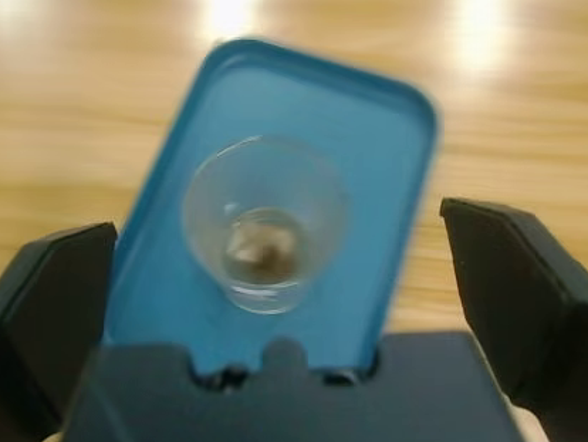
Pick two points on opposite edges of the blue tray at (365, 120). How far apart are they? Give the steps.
Physical span ≈ 16.7 cm
Opposite edges: (146, 181), (402, 256)
Span in the image = √((402 − 146)² + (256 − 181)²) = 267 px
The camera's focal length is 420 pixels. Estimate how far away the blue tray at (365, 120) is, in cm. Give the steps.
Distance = focal length × physical span ÷ span in the image = 420 × 16.7 ÷ 267 = 26.3 cm
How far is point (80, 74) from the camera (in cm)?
29.8
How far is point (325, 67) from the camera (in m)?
0.294
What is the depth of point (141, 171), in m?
0.278
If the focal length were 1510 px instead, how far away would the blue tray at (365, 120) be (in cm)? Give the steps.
Distance = focal length × physical span ÷ span in the image = 1510 × 16.7 ÷ 267 = 94.4 cm
